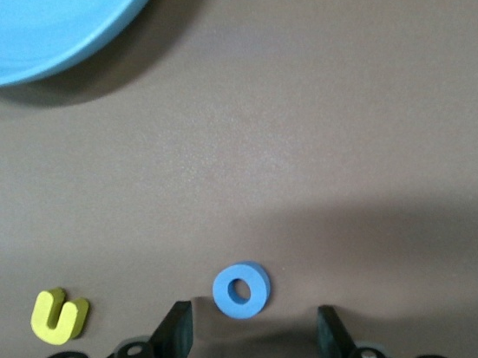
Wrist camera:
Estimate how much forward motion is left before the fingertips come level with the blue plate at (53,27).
About 1.7 centimeters
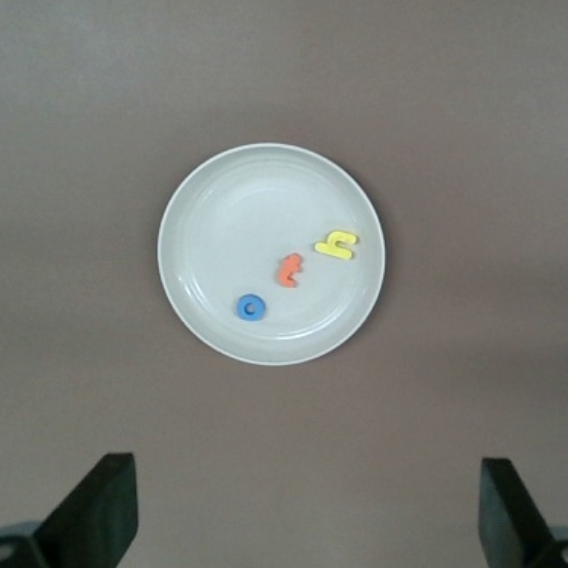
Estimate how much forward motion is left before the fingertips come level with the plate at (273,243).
About 37.3 centimeters
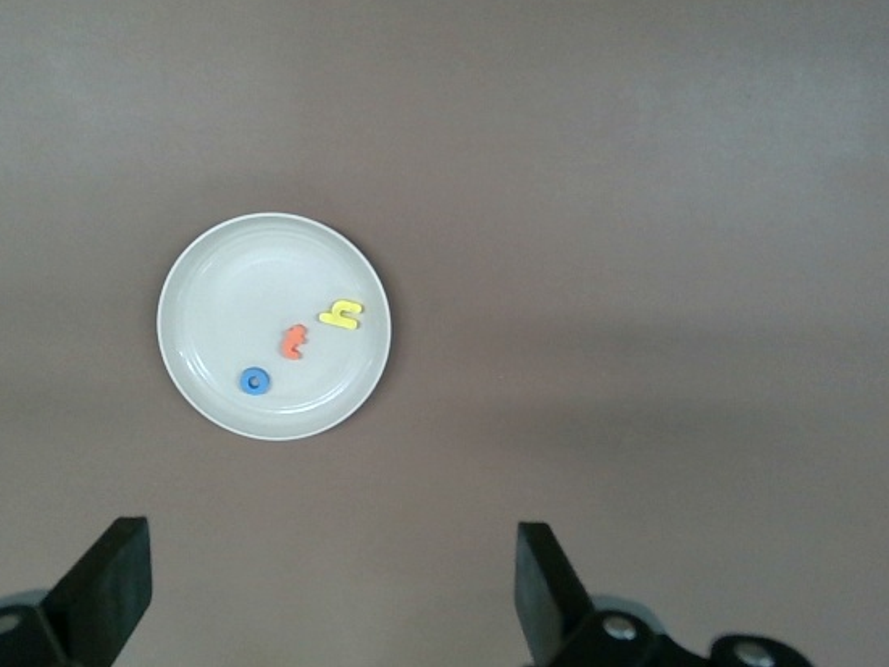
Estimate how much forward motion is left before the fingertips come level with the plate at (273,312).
About 39.1 centimeters
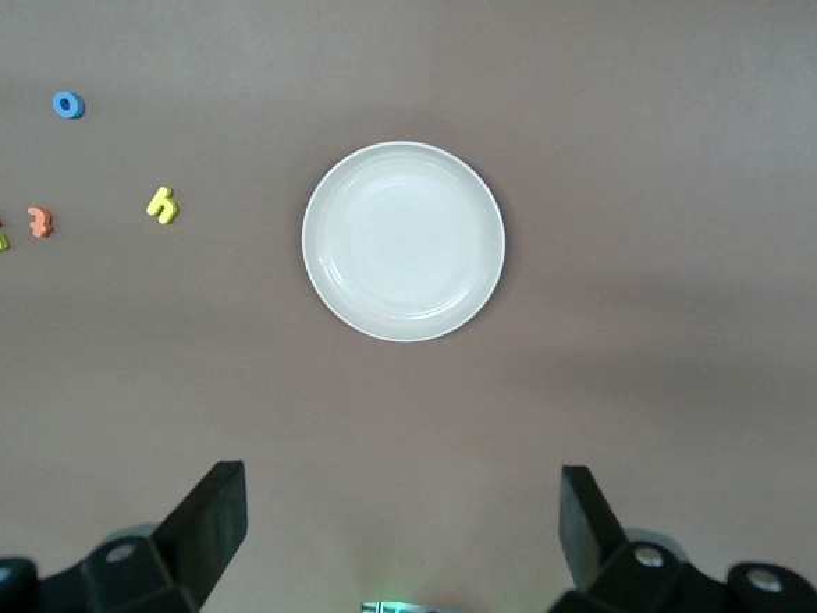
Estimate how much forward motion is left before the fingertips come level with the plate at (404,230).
About 39.0 centimeters
